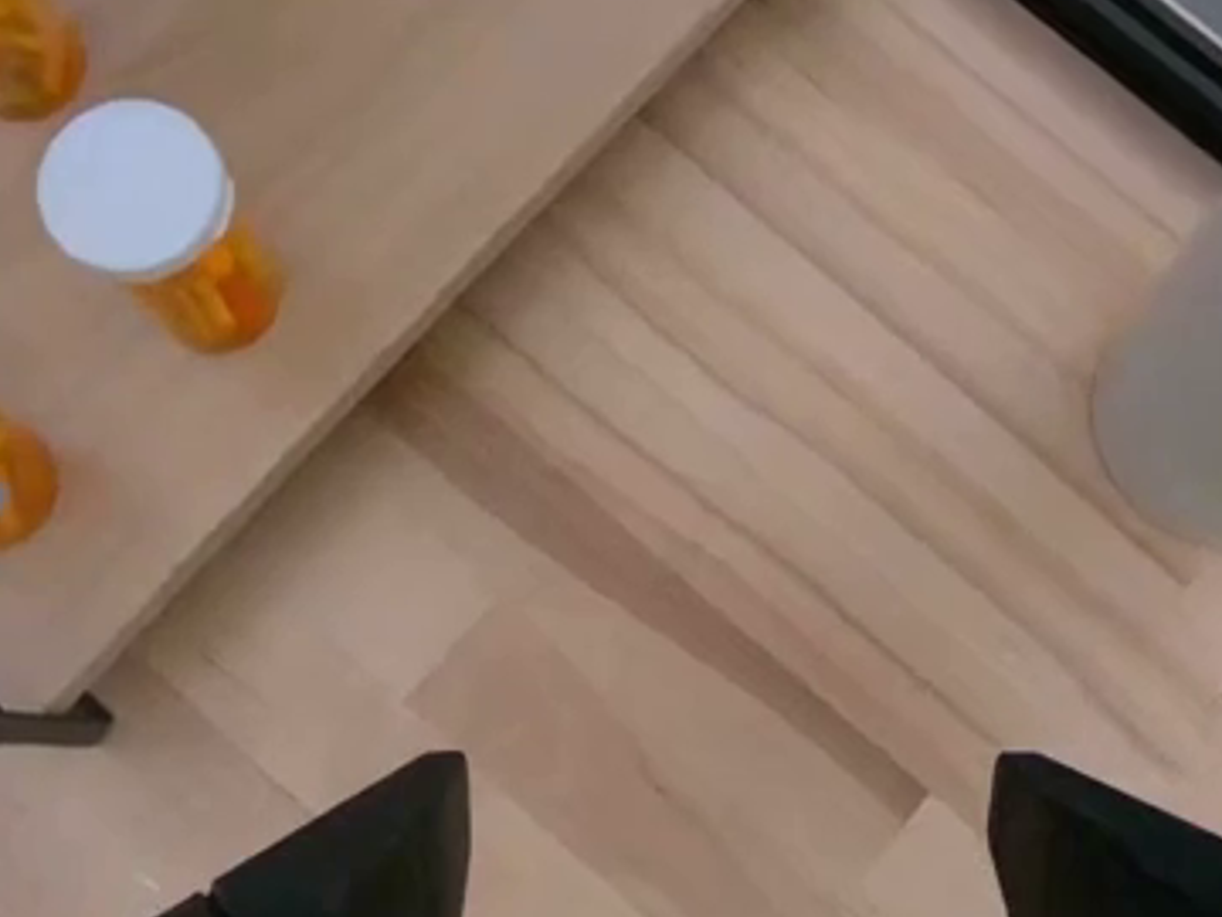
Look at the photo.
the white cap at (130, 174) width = 48 mm
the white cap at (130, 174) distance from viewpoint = 272 mm
